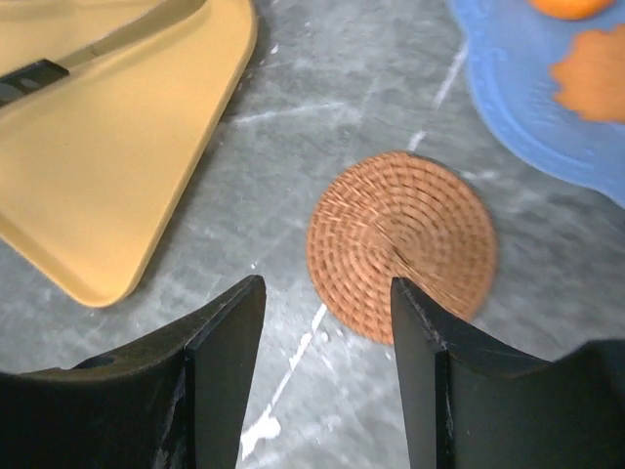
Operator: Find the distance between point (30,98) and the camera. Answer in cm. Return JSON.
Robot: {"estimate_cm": 31.8}
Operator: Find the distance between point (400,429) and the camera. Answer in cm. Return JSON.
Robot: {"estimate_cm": 22.0}
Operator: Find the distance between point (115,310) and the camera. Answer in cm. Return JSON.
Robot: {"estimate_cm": 29.1}
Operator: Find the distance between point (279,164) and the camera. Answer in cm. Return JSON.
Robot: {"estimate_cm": 24.8}
